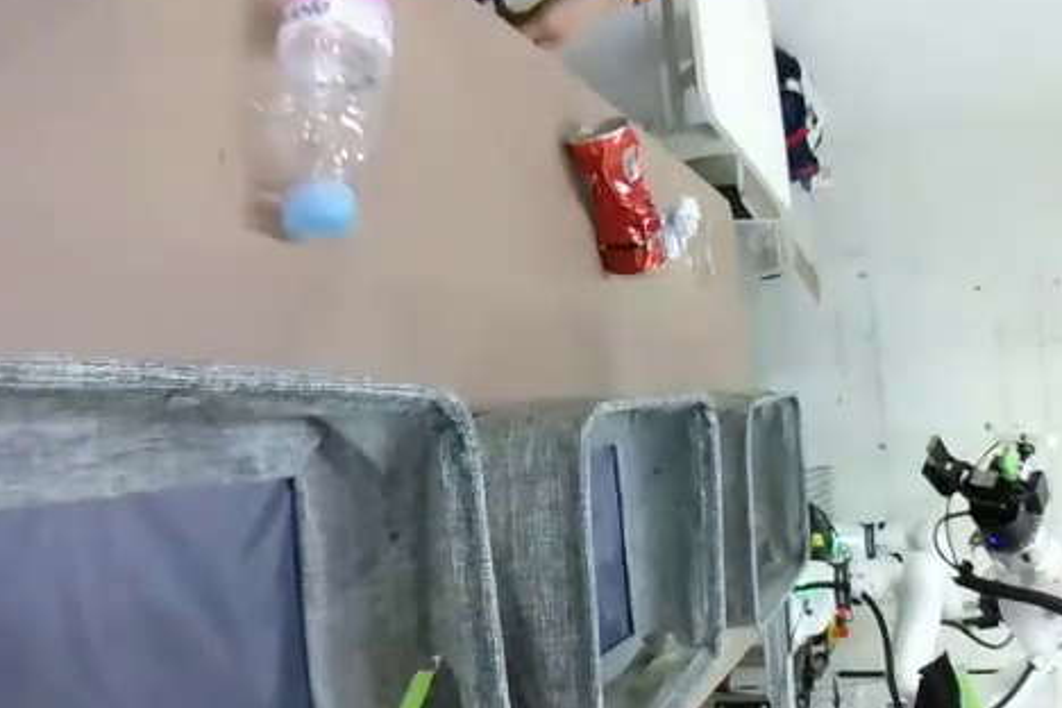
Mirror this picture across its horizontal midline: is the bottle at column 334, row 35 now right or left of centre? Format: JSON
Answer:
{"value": "left"}
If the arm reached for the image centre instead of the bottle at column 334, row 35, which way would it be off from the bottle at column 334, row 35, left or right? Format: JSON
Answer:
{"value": "right"}
